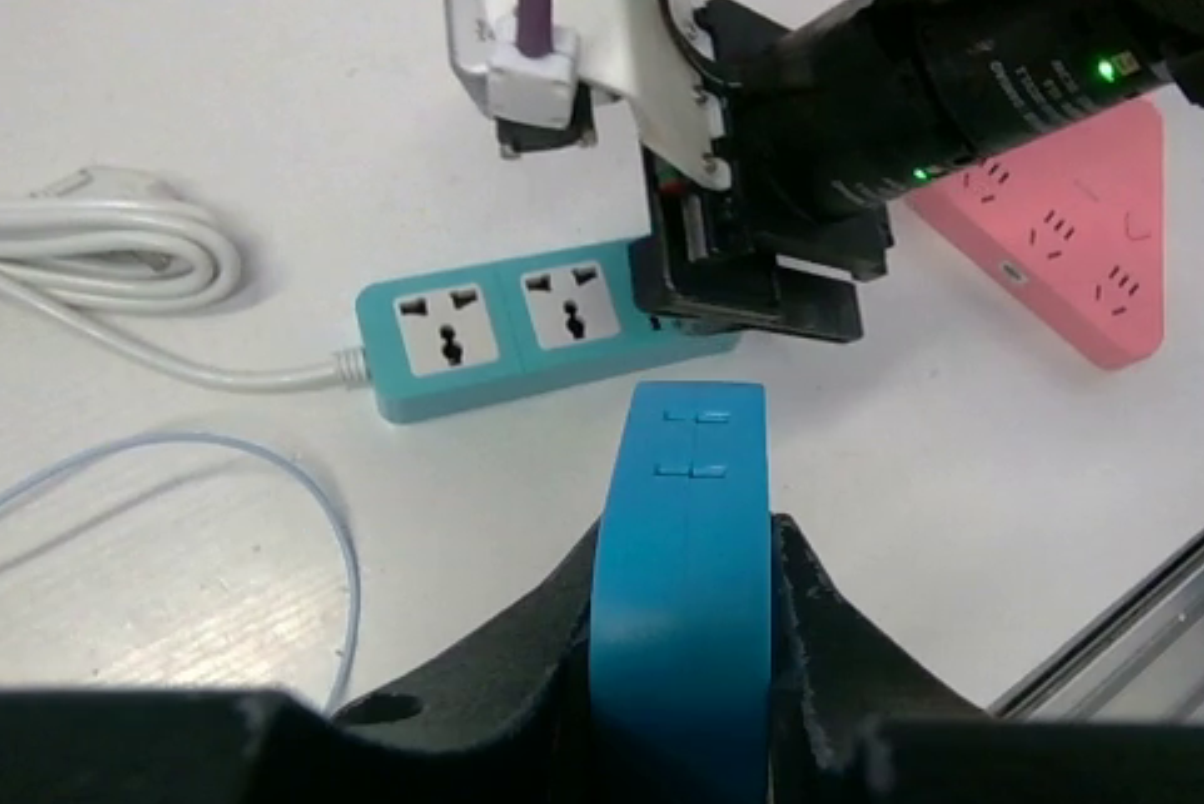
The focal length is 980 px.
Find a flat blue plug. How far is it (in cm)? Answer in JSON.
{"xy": [687, 659], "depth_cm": 9.0}
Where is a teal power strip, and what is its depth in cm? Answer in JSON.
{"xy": [536, 319], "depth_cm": 39.0}
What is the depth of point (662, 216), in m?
0.270
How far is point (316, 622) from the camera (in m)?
0.365
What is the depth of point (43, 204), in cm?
36.9
